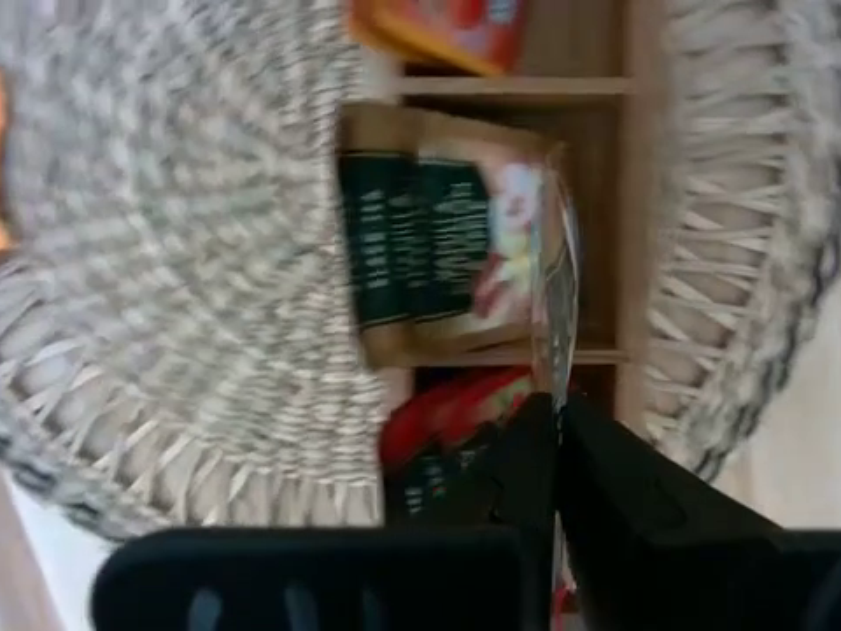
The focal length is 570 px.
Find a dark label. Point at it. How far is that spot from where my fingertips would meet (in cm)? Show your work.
Where the fingertips would meet: at (558, 420), depth ≈ 11.0 cm
Dark label: at (454, 190), depth ≈ 15.8 cm
Forward = object depth - fingertip depth = 15.8 - 11.0 = 4.8 cm
Right of the fingertips ≈ -2.4 cm
Down from the fingertips ≈ -5.5 cm
Straight-line distance = √(forward² + right² + down²) = √(4.8² + (-2.4)² + (-5.5)²) = 7.7 cm
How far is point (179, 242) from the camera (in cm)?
21.1
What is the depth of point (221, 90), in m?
0.201
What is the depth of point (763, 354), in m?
0.223
